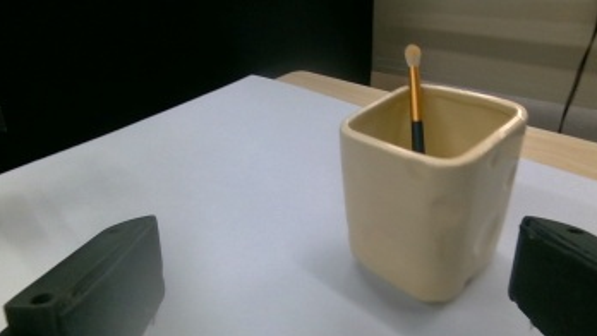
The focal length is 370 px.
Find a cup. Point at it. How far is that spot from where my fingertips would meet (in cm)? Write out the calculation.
Where the fingertips would meet: pixel (330, 226), depth ~ 11.2 cm
Cup: pixel (431, 201), depth ~ 18.5 cm
Forward = object depth - fingertip depth = 18.5 - 11.2 = 7.3 cm
Right of the fingertips ~ 5.6 cm
Down from the fingertips ~ -0.8 cm
Distance = sqrt(forward**2 + right**2 + down**2) = sqrt(7.3**2 + 5.6**2 + (-0.8)**2) = 9.2 cm
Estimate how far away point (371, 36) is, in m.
1.355
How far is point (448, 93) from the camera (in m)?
0.234
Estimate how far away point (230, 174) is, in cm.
40.4
